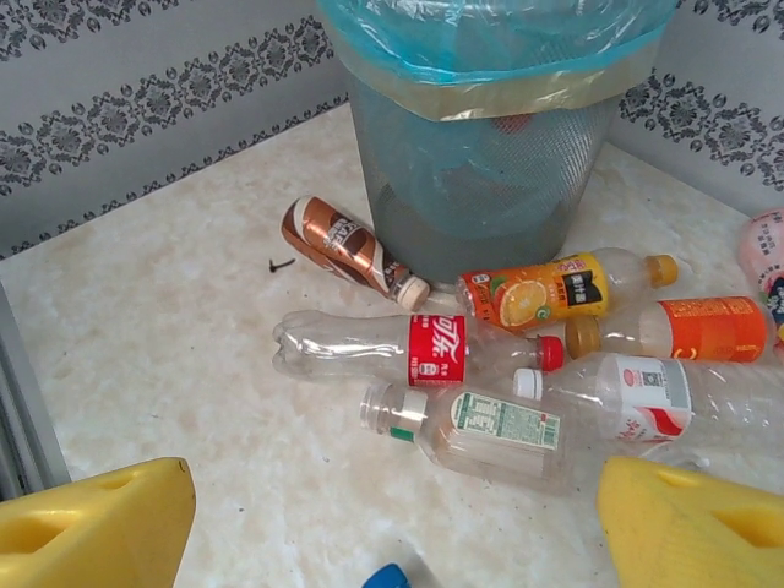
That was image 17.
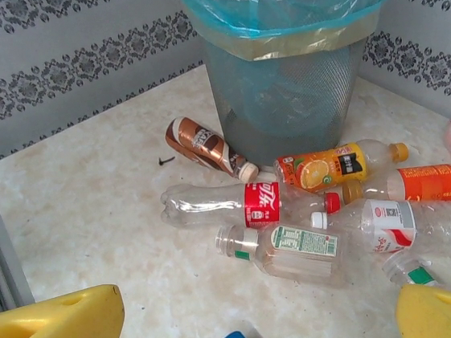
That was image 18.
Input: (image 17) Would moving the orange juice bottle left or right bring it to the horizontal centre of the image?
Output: left
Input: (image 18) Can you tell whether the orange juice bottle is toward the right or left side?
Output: right
